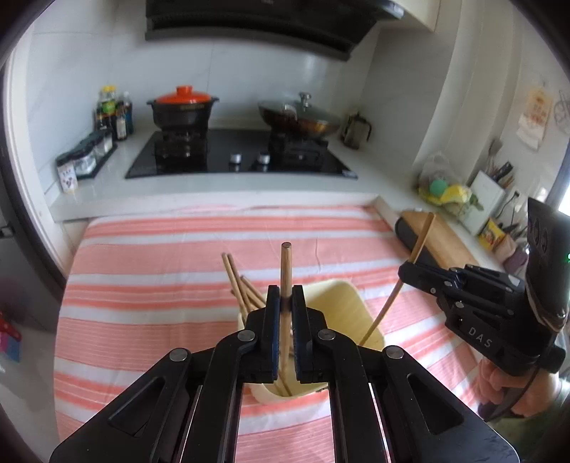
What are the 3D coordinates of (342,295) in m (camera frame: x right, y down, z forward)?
(0.085, 0.085, 0.298)

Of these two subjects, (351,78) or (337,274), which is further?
(351,78)

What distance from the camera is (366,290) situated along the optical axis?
44.2cm

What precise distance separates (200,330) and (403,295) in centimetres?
43.9

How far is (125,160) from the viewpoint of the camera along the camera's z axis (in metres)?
0.559

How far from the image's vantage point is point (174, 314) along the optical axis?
0.324 meters

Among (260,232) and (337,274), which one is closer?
(337,274)

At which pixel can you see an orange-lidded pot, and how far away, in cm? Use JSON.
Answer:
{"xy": [182, 106], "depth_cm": 52.4}

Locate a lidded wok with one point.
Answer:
[299, 118]

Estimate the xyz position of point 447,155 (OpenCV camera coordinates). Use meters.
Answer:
(0.731, -0.356, 0.726)

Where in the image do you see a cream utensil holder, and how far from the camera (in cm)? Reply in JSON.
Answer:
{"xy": [341, 303], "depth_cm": 30.0}

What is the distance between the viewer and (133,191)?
45.2 centimetres

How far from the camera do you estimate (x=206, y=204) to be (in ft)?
1.712

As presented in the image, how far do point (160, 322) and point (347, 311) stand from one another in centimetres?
30.0

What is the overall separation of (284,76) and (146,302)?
3.355 ft

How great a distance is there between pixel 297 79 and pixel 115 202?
91.8 centimetres

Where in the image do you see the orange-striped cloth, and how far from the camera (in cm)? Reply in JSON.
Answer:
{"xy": [160, 256], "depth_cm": 40.1}

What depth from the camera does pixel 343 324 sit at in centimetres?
29.5

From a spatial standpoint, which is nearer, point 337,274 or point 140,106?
point 337,274

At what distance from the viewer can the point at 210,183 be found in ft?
1.756

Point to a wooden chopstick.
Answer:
(285, 270)

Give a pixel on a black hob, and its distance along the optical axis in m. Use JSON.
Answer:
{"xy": [234, 156], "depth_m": 0.609}

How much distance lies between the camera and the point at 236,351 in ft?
0.216
